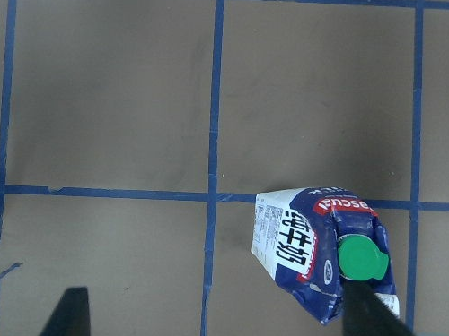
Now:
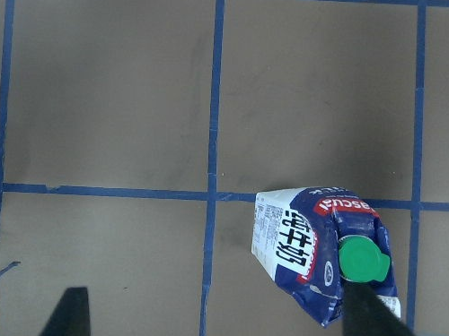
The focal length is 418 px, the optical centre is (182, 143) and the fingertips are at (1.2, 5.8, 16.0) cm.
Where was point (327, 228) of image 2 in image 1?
[326, 227]
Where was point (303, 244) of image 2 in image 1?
[303, 243]
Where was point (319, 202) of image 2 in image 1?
[318, 202]
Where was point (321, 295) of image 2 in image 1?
[321, 293]
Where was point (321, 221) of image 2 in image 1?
[320, 221]
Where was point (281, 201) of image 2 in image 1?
[281, 201]
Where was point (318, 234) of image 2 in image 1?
[317, 233]
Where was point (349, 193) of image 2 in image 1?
[348, 193]
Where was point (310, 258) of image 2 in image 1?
[309, 257]
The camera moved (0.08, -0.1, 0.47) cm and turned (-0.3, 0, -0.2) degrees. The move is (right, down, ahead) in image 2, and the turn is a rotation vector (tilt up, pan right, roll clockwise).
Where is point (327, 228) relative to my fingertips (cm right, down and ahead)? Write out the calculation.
Match in image 1: (326, 227)
Lens distortion: small
Corrected for the turn = (326, 227) rotated by (0.3, 0, 0.2) degrees = (326, 225)
Disparity in y = 225 − 228 = -3 px, too small to triangulate
Depth by eye ≈ 30.0 cm
Right of the camera = (x − centre x) × depth ÷ focal length = (327 − 182) × 30.0 ÷ 418 = 10.4 cm
Down from the camera = (y − centre y) × depth ÷ focal length = (228 − 143) × 30.0 ÷ 418 = 6.1 cm
From the fingertips = (right, down, depth) − fingertips = (10.4, 6.1, 30.0) − (1.2, 5.8, 16.0) = (9.2, 0.3, 14.0) cm
Between the fingers? no
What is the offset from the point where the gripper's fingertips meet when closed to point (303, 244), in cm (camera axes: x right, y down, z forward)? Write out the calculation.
Match in image 1: (303, 243)
Lens distortion: small
Corrected for the turn = (303, 243) rotated by (0.3, 0, 0.2) degrees = (303, 241)
Disparity in y = 241 − 244 = -3 px, too small to triangulate
Depth by eye ≈ 32.1 cm
Right of the camera = (x − centre x) × depth ÷ focal length = (303 − 182) × 32.1 ÷ 418 = 9.3 cm
Down from the camera = (y − centre y) × depth ÷ focal length = (244 − 143) × 32.1 ÷ 418 = 7.8 cm
From the fingertips = (right, down, depth) − fingertips = (9.3, 7.8, 32.1) − (1.2, 5.8, 16.0) = (8.1, 2.0, 16.1) cm
Between the fingers? no
